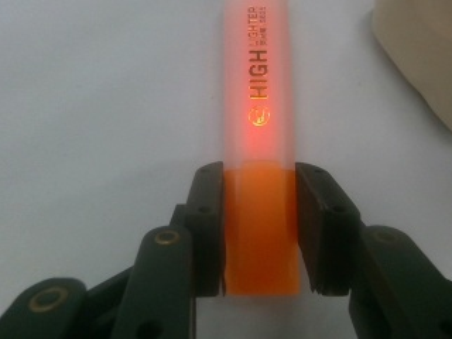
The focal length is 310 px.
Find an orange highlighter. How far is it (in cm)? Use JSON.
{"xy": [260, 218], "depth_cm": 8.2}
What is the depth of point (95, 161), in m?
0.12
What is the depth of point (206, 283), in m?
0.08
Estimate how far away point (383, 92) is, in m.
0.13
